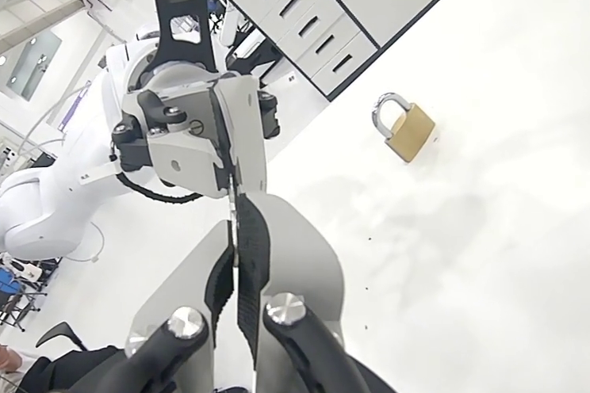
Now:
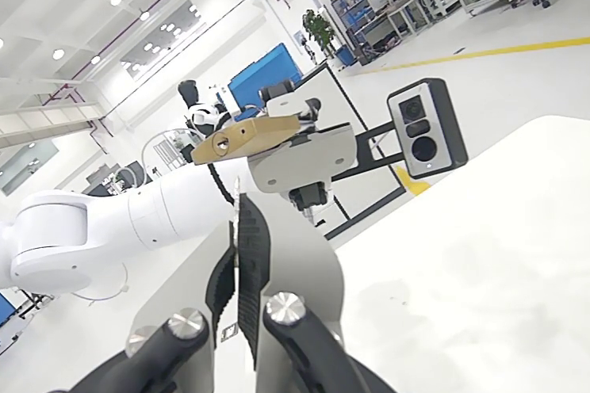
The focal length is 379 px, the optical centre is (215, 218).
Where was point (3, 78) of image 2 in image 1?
out of view
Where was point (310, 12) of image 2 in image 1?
out of view
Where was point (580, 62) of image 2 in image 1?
out of view
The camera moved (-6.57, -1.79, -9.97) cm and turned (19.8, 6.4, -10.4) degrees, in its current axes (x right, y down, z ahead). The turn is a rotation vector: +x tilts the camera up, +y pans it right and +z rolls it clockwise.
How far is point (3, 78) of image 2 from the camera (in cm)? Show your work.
Same point in image 1: out of view, so can't triangulate
Depth ≈ 544.1 cm
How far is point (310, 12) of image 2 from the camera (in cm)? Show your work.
Same point in image 1: out of view, so can't triangulate
Depth ≈ 620.2 cm
